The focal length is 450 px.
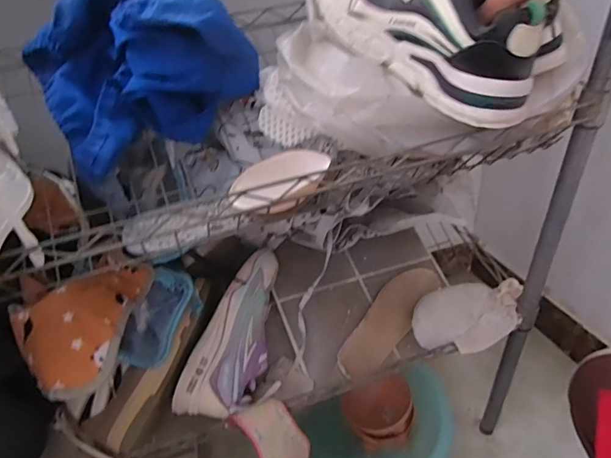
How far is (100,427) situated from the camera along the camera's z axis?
540mm

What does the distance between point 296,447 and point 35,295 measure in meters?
0.38

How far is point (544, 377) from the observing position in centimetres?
100.0

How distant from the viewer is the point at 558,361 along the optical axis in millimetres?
1077

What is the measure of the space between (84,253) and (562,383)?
1025 millimetres

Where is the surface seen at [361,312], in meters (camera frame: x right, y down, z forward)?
(0.090, 0.138, 0.736)

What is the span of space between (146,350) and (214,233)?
0.22 meters

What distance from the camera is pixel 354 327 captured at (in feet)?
2.37

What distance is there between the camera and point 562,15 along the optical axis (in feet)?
1.67

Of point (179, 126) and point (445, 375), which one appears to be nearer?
point (179, 126)

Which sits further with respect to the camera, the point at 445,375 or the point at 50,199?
the point at 445,375

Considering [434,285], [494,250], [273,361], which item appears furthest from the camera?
[494,250]

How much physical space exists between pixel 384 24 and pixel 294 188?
0.638 feet

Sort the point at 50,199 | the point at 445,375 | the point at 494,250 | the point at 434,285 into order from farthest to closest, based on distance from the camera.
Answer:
the point at 494,250, the point at 445,375, the point at 434,285, the point at 50,199

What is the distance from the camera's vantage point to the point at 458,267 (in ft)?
4.25

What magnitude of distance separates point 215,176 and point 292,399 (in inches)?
12.63

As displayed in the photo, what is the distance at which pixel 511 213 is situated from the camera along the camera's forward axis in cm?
112.8

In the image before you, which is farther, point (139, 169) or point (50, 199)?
point (139, 169)

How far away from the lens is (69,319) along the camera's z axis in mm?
476

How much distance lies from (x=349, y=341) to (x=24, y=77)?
1.887 ft

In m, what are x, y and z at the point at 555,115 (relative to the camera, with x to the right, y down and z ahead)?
(0.279, -0.127, 0.518)

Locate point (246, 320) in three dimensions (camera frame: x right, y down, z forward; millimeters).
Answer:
(-83, 130, 623)

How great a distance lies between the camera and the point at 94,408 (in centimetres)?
55.2
